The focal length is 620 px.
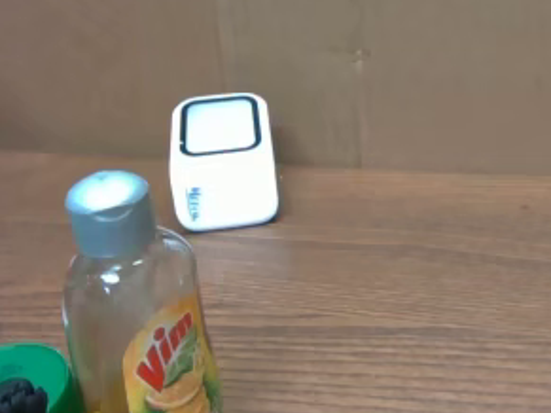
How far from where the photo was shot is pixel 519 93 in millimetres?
549

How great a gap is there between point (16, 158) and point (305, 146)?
0.36 metres

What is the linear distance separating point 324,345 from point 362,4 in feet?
1.10

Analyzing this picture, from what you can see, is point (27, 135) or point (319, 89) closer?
point (319, 89)

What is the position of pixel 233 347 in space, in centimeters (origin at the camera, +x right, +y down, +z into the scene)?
(-2.5, 9.1, 41.1)

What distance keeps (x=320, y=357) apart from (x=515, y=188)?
0.949ft

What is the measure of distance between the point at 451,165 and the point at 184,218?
268 millimetres

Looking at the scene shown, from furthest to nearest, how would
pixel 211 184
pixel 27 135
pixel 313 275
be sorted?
pixel 27 135 → pixel 211 184 → pixel 313 275

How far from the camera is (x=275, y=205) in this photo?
0.55 m

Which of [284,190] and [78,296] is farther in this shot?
[284,190]

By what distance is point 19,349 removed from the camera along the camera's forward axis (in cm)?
29.2

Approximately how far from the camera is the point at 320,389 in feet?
1.20

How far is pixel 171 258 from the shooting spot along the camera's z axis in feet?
0.87

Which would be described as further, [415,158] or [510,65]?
[415,158]

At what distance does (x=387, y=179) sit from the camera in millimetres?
617

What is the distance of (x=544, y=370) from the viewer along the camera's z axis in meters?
0.35

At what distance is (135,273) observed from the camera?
0.841ft

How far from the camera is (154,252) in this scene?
0.26 metres

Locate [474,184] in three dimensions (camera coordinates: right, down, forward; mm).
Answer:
(195, -21, 580)

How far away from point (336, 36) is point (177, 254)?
390 mm

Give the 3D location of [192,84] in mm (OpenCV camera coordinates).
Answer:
(-87, -134, 688)

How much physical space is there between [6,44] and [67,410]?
61.5cm

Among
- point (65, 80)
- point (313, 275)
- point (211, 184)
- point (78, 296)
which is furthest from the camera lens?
point (65, 80)
